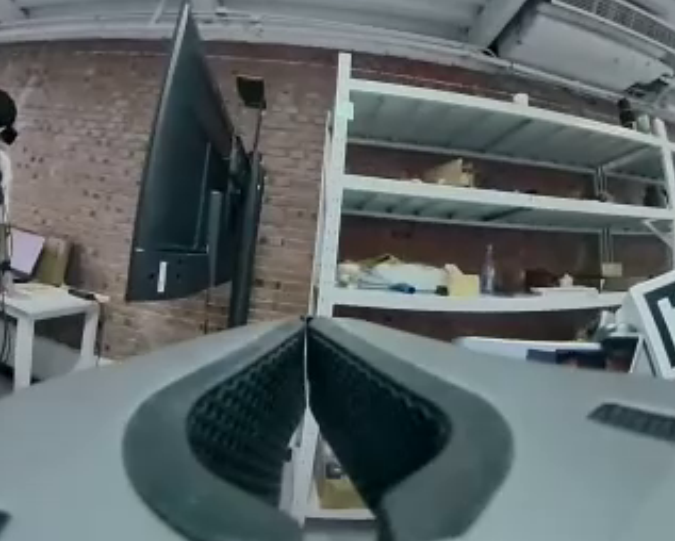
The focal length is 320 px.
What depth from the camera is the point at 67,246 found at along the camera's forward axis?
1.482m

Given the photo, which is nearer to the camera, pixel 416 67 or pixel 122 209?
pixel 122 209

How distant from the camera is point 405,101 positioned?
1.247 meters

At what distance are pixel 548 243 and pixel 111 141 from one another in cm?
293.9

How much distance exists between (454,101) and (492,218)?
80.4 centimetres

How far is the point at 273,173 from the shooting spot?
5.826 ft

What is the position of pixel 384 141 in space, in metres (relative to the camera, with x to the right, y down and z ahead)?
(0.291, -0.744, 1.790)

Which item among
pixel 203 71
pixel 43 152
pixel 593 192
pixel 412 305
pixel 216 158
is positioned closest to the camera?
pixel 203 71

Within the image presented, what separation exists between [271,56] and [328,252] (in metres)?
1.487

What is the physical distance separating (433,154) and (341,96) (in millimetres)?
907

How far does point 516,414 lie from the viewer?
0.259 feet

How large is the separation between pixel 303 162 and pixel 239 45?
96.6cm

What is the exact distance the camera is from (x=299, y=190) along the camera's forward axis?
1797 mm

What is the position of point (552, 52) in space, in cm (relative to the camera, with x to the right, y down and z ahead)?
(152.8, -134.4, 165.4)

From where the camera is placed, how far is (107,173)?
5.442ft

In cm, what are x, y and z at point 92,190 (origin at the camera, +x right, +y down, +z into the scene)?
(-153.5, -41.2, 165.1)

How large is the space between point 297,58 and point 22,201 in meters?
2.161

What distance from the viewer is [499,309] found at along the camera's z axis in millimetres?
1247

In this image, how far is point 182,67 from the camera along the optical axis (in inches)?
22.71

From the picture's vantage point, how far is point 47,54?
4.995 feet

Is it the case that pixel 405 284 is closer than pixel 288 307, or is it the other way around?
pixel 405 284

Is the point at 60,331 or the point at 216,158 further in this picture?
the point at 60,331

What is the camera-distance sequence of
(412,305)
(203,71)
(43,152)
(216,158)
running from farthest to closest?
(43,152) → (412,305) → (216,158) → (203,71)
